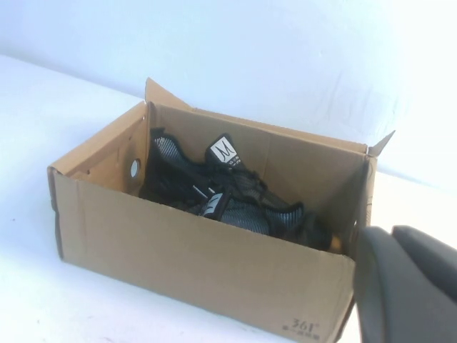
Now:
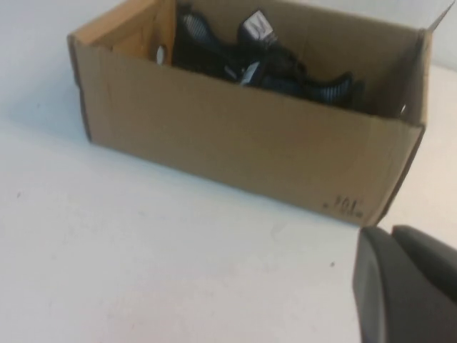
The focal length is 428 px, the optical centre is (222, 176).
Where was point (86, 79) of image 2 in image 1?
[62, 203]
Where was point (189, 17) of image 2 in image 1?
[162, 139]
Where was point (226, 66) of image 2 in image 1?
[194, 186]
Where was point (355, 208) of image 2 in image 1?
[312, 330]
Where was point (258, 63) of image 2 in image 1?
[221, 194]
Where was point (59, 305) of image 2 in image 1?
out of view
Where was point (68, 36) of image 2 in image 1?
[49, 167]
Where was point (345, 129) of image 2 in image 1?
[298, 260]
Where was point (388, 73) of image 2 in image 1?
[341, 190]
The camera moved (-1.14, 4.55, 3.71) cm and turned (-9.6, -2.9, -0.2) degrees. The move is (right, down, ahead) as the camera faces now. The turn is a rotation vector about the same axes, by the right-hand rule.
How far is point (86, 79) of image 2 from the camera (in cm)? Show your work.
Match in image 1: (62, 203)
Lens distortion: small
Corrected for the turn = (62, 203) rotated by (9.6, 2.9, 0.2) degrees = (86, 131)
Shift in y = 131 - 79 = 52 px
Pixels from centre = 131 - 176 = -45 px
Depth = (focal length · move down - pixels from centre · move ahead) / shift = (428 · 4.55 - (-45) · 3.71) / 52 = (1947.4 - (-166.95)) / 52 = 2114.35 / 52 = 40.7 cm
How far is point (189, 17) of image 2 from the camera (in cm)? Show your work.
Match in image 1: (162, 139)
Lens distortion: small
Corrected for the turn = (162, 139) rotated by (9.6, 2.9, 0.2) degrees = (183, 65)
Shift in y = 65 - 17 = 48 px
Pixels from centre = 65 - 176 = -111 px
Depth = (focal length · move down - pixels from centre · move ahead) / shift = (428 · 4.55 - (-111) · 3.71) / 48 = (1947.4 - (-411.81)) / 48 = 2359.21 / 48 = 49.2 cm
